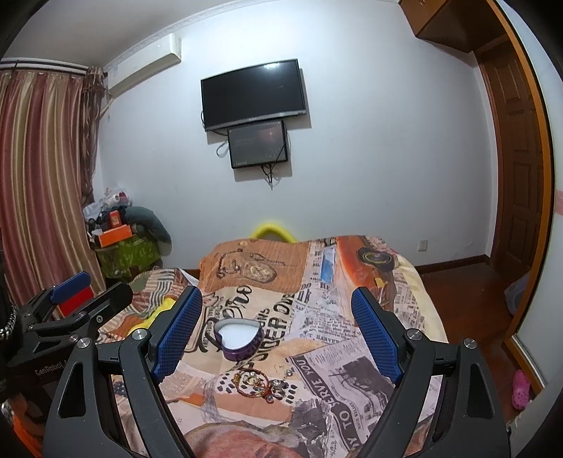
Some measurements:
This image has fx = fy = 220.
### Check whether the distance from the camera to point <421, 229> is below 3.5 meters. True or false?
True

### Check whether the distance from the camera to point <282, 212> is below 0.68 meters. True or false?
False

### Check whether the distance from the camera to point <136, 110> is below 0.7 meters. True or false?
False

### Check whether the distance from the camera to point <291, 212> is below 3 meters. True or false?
True

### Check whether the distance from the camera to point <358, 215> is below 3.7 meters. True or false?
True

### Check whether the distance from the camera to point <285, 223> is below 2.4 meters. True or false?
True

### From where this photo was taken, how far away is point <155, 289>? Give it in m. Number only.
1.06

